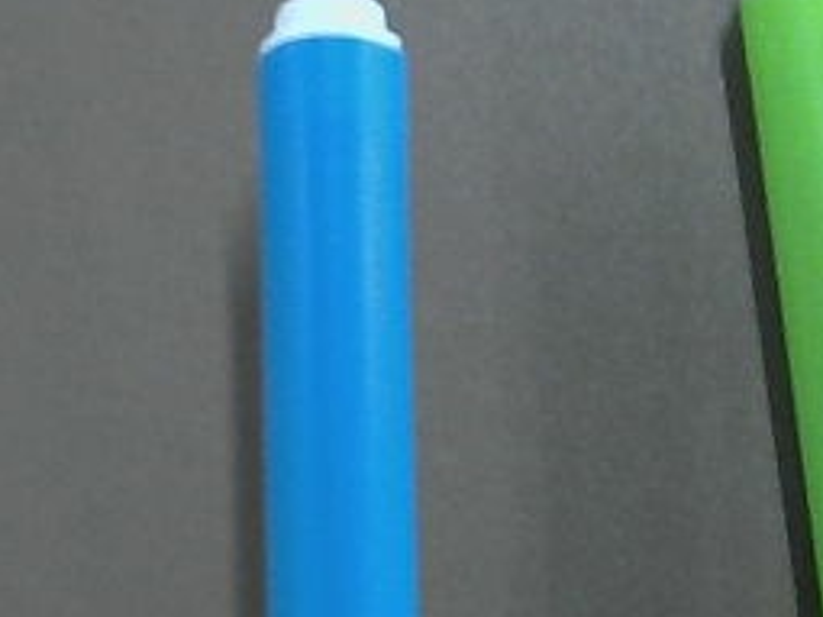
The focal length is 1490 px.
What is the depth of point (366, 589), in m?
0.146
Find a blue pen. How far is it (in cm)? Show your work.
Location: (337, 285)
Opposite edges: (268, 576), (413, 574)
Size in the image = √((413 − 268)² + (576 − 574)²) = 145 px
True size ≈ 1.4 cm
Depth = focal length × true size / size in the image = 1490 × 1.4 / 145 = 14.4 cm
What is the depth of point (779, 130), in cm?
17.2
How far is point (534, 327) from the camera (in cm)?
18.3
